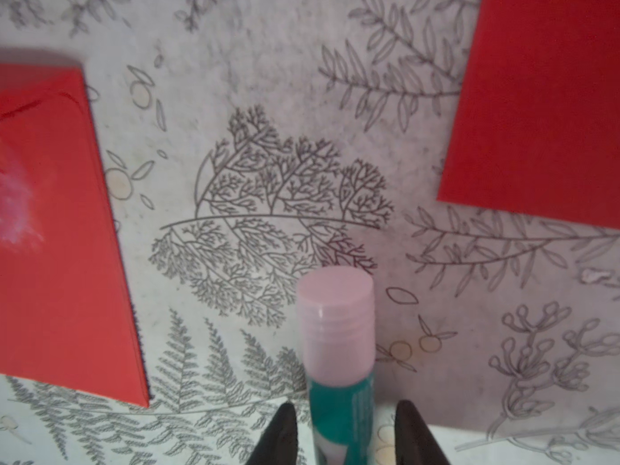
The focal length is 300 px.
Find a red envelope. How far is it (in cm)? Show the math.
Position in the image: (26, 309)
Opposite edges: (34, 67), (34, 379)
Span in the image = 379 - 67 = 312 px
True span ≈ 10.5 cm
Depth = focal length × true span / span in the image = 300 × 10.5 / 312 = 10.1 cm
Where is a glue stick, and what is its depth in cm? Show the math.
Position in the image: (347, 417)
Opposite edges: (309, 396), (372, 394)
Span in the image = √((372 - 309)² + (396 - 394)²) = 63 px
True span ≈ 1.8 cm
Depth = focal length × true span / span in the image = 300 × 1.8 / 63 = 8.6 cm
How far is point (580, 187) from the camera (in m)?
0.077
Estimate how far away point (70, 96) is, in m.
0.079
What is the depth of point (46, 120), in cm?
8.1
